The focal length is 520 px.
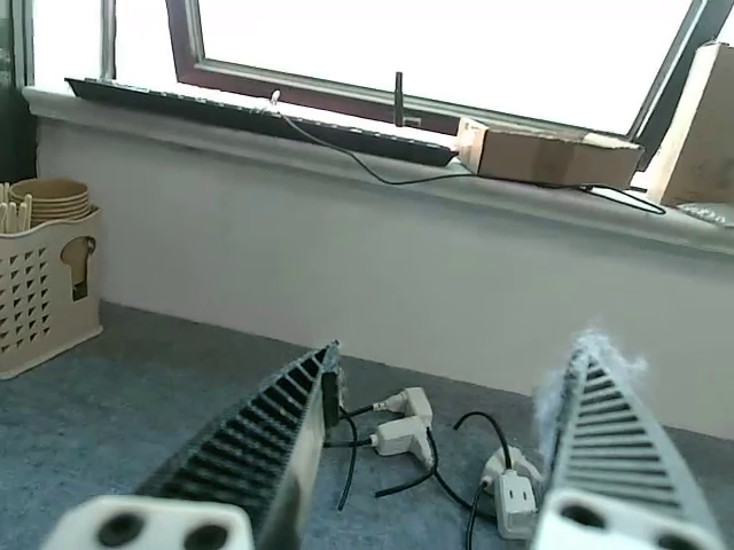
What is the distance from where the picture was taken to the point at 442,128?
0.820m

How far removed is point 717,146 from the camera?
584 millimetres

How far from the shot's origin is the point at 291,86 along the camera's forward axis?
2.696 feet

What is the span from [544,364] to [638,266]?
0.160 meters

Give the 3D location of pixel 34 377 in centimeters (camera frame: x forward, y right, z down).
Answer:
(50.2, -31.9, 9.8)

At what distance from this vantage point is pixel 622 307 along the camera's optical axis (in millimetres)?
603

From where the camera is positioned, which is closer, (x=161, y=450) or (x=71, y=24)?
(x=161, y=450)

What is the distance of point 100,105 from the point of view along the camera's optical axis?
1.985 ft

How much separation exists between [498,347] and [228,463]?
591mm

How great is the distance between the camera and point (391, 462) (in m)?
0.471

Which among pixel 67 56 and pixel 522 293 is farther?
pixel 67 56

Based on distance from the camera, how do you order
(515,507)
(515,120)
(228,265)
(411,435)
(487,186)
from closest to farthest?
1. (515,507)
2. (411,435)
3. (487,186)
4. (228,265)
5. (515,120)

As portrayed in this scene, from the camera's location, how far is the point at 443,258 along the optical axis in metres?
0.613

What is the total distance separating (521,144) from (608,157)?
100mm

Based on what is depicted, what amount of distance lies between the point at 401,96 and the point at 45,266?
0.536 metres

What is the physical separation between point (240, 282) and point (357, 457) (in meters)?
0.294

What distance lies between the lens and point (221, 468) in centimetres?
8.8

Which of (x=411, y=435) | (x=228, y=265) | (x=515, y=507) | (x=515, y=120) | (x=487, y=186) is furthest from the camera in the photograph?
(x=515, y=120)

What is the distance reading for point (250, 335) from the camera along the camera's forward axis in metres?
0.632

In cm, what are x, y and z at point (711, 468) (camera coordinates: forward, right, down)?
(54.0, 36.1, 20.1)

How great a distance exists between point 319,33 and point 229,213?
1.325 ft

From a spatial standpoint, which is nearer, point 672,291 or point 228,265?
point 672,291

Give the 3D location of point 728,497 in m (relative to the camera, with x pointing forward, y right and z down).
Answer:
(0.502, 0.354, 0.217)
